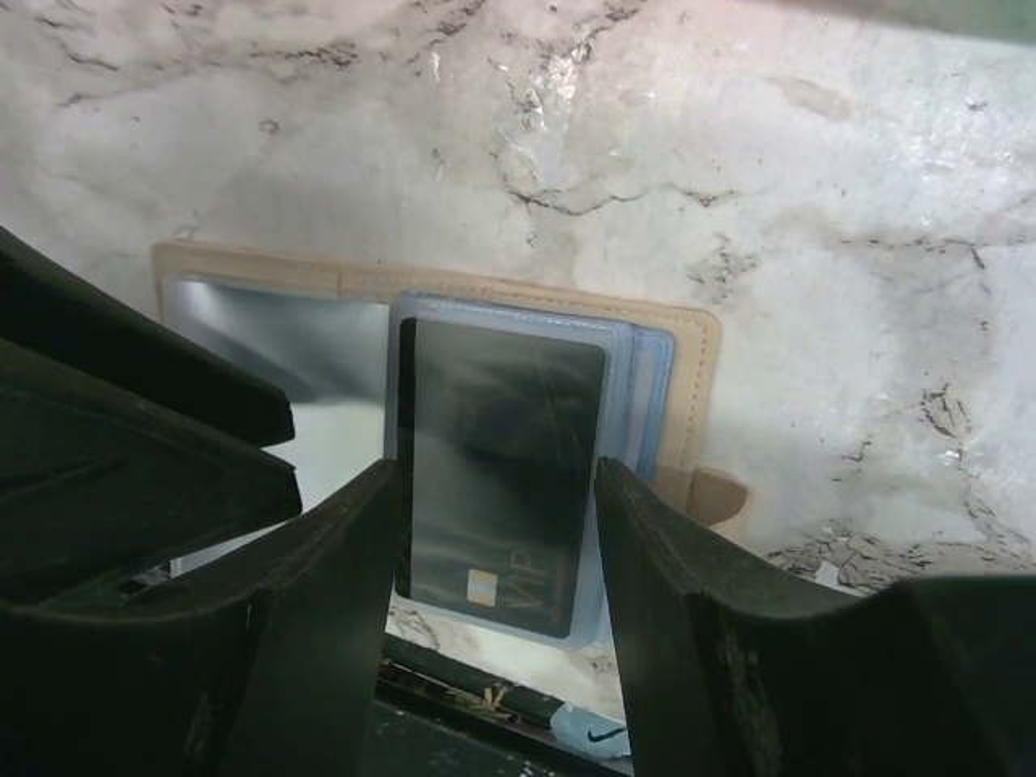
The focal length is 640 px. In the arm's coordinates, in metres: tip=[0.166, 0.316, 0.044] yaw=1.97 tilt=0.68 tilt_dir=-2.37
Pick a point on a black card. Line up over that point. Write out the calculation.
Black card: pixel (497, 405)
Spot straight below the gripper: (519, 450)
Gap right in the image ≈ -0.006 m
Gap up in the image ≈ 0.011 m
Image right, in the arm's axes = (cos(yaw), sin(yaw)) = (cos(1.97), sin(1.97)) = (-0.389, 0.921)
Image up, in the arm's axes = (-sin(yaw), cos(yaw)) = (-0.921, -0.389)
Move = gap right · image right + gap up · image up = -0.006 · (-0.389, 0.921) + 0.011 · (-0.921, -0.389) = (-0.008, -0.010) m
Target = tip + move = (0.166, 0.316) + (-0.008, -0.010) = (0.158, 0.306) m
Length of the move = √((-0.008)² + (-0.010)²) = 0.013 m
Lined up to begin with (within 0.02 m)? 0.013 < 0.02, so yes
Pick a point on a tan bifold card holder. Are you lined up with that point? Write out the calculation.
Tan bifold card holder: pixel (703, 492)
Spot straight below the gripper: (519, 450)
Gap right in the image ≈ 0.047 m
Gap up in the image ≈ -0.013 m
Image right, in the arm's axes = (cos(yaw), sin(yaw)) = (cos(1.97), sin(1.97)) = (-0.389, 0.921)
Image up, in the arm's axes = (-sin(yaw), cos(yaw)) = (-0.921, -0.389)
Move = gap right · image right + gap up · image up = 0.047 · (-0.389, 0.921) + (-0.013) · (-0.921, -0.389) = (-0.006, 0.048) m
Target = tip + move = (0.166, 0.316) + (-0.006, 0.048) = (0.160, 0.364) m
Length of the move = √((-0.006)² + 0.048²) = 0.048 m
Lined up (within 0.02 m)? 0.048 ≥ 0.02, so no
